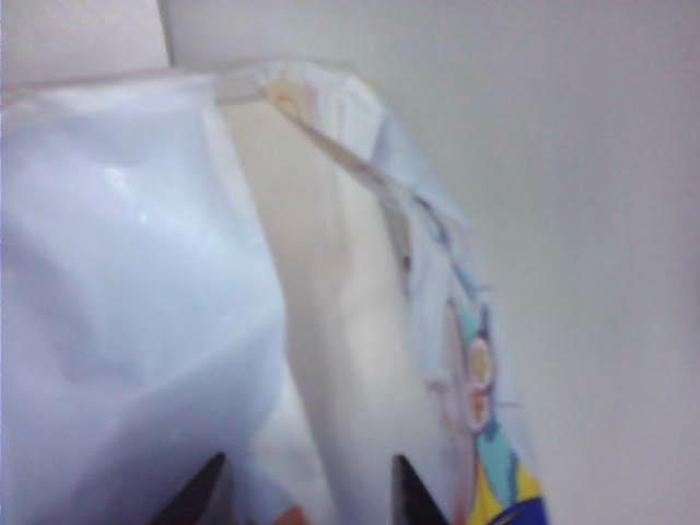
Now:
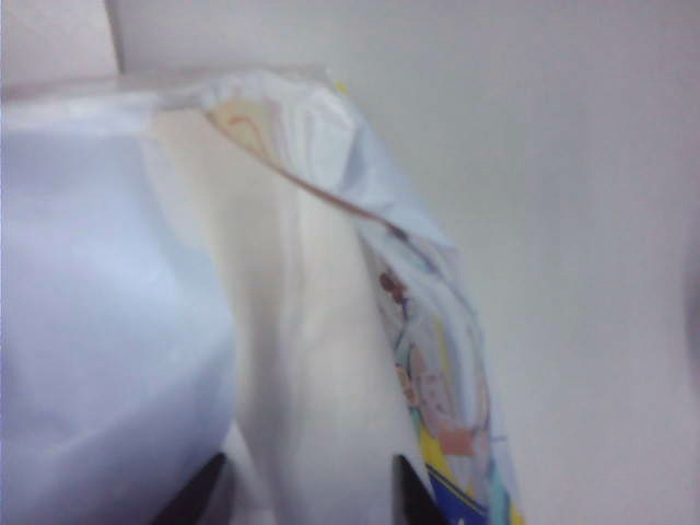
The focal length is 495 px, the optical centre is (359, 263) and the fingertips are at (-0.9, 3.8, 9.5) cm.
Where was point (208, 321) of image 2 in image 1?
[258, 291]
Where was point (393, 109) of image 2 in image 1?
[417, 107]
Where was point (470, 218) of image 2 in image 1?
[491, 212]
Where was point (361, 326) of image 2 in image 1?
[391, 307]
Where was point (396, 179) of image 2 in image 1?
[420, 166]
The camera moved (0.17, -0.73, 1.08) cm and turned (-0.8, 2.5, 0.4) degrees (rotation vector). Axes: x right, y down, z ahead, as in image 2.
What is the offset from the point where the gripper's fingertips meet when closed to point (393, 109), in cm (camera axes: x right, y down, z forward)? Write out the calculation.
In image 1: (417, 107)
Lens distortion: small
Without the rotation = (417, 107) rotated by (0.8, -2.5, -0.4) degrees = (394, 100)
Disparity in y = 100 − 109 = -9 px, too small to triangulate
Depth by eye ≈ 16.5 cm
Right of the camera = (x − centre x) × depth / focal length = (393 − 359) × 16.5 / 495 = 1.1 cm
Down from the camera = (y − centre y) × depth / focal length = (109 − 263) × 16.5 / 495 = -5.1 cm
From the fingertips = (right, down, depth) − fingertips = (1.1, -5.1, 16.5) − (-0.9, 3.8, 9.5) = (2.0, -8.9, 7.0) cm
Between the fingers? no
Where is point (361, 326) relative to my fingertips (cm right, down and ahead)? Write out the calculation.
In image 1: (391, 307)
Lens distortion: small
Without the rotation = (391, 307) rotated by (0.8, -2.5, -0.4) degrees = (370, 300)
Disparity in y = 300 − 326 = -26 px
Pixels from centre = 300 − 263 = 37 px
Depth = (focal length × move down − pixels from centre × move ahead) / disparity = (495 × (-0.73) − 37 × 1.08) / (-26) = (-361.35 − 39.96) / (-26) = -401.31 / (-26) = 15.4 cm
Right of the camera = (x − centre x) × depth / focal length = (361 − 359) × 15.4 / 495 = 0.1 cm
Down from the camera = (y − centre y) × depth / focal length = (326 − 263) × 15.4 / 495 = 2.0 cm
From the fingertips = (right, down, depth) − fingertips = (0.1, 2.0, 15.4) − (-0.9, 3.8, 9.5) = (1.0, -1.8, 5.9) cm
Between the fingers? no
